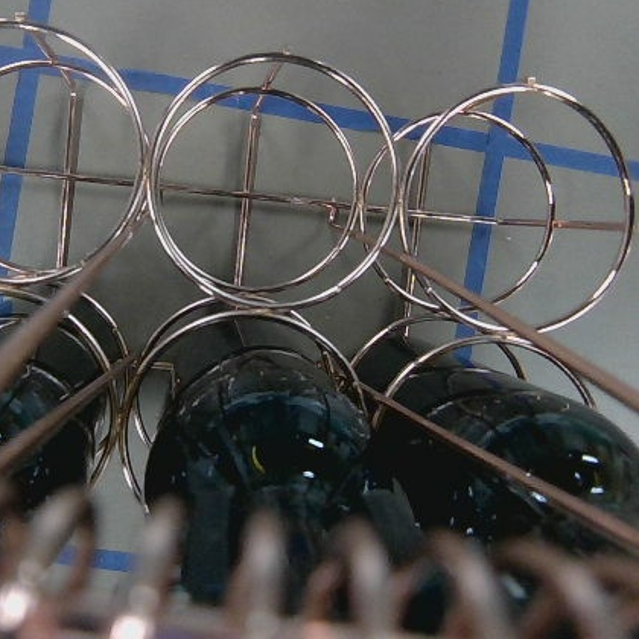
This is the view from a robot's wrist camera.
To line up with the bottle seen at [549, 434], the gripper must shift right.
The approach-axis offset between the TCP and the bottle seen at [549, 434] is 5.2 centimeters.
